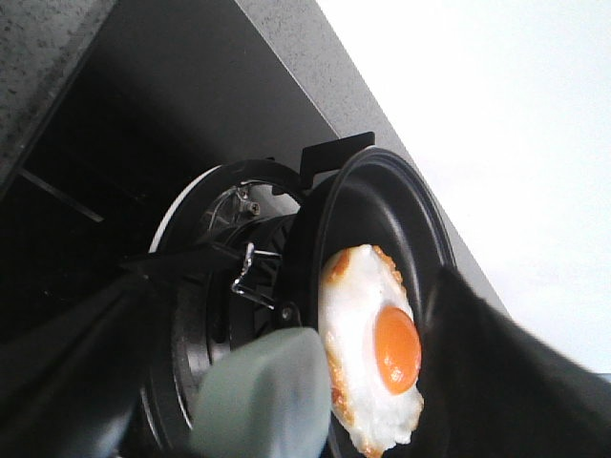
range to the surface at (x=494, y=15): 37.5cm
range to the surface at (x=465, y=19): 38.2cm
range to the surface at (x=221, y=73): 27.3cm
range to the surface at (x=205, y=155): 24.9cm
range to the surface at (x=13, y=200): 16.4cm
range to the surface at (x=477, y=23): 38.3cm
